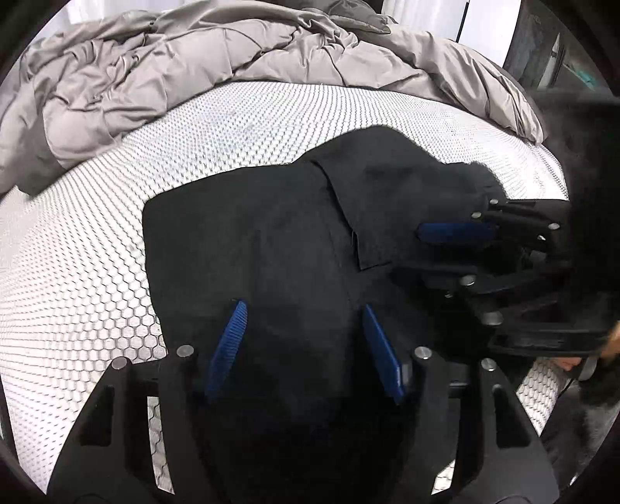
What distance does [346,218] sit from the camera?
0.161m

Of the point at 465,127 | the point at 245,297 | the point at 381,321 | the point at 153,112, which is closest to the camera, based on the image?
the point at 381,321

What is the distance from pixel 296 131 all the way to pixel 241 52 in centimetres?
28.5

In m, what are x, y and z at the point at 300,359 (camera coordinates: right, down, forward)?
(0.000, 0.057, 0.108)

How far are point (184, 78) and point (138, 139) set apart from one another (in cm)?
15.9

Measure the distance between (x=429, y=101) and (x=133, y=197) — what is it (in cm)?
65.7

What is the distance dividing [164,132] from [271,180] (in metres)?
0.232

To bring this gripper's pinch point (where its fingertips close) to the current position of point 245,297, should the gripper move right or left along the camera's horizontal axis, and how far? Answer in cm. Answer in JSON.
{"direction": "left", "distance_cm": 3.0}

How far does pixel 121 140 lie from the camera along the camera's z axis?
0.264 metres

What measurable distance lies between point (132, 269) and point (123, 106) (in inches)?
12.14

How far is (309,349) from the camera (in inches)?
4.38

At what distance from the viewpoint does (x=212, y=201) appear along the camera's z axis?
6.24 inches

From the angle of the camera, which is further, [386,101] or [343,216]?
[386,101]

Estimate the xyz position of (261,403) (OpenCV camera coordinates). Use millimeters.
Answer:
(-18, 75, 94)

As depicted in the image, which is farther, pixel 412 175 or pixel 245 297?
pixel 412 175

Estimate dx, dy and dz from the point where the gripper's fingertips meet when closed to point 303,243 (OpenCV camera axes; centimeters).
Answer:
(0.2, -3.6, 1.8)

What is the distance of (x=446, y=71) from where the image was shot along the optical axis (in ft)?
1.384

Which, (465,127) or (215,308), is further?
(465,127)

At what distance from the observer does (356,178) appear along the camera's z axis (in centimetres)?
18.7

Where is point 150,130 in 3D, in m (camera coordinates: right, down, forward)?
(-0.229, -0.175, 0.281)

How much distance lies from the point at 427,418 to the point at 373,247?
0.118 metres

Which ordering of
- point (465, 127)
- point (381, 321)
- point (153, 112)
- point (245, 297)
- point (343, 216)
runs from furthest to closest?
1. point (465, 127)
2. point (153, 112)
3. point (343, 216)
4. point (245, 297)
5. point (381, 321)

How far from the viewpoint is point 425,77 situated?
45.5 centimetres

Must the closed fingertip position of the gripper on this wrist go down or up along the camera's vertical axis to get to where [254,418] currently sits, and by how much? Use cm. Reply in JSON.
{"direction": "down", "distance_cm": 4.6}

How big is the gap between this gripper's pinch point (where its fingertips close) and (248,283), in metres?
0.032

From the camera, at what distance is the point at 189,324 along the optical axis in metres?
0.111

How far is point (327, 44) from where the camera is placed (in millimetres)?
418
